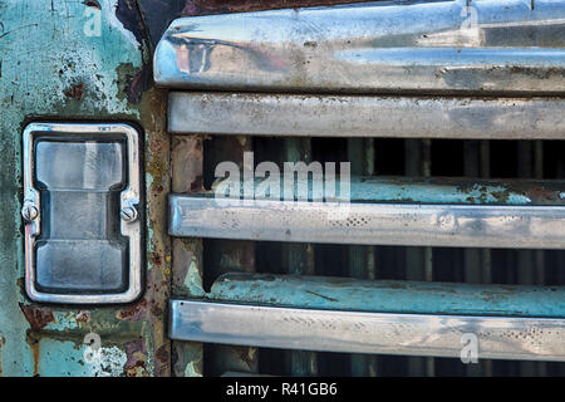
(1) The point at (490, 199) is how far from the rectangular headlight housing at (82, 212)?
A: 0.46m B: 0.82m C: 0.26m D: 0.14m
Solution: C
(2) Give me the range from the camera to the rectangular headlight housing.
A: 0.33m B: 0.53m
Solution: B
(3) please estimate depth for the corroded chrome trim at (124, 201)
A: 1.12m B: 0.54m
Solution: B
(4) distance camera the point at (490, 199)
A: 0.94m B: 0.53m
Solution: B
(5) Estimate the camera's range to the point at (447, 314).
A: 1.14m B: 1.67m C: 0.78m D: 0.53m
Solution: D
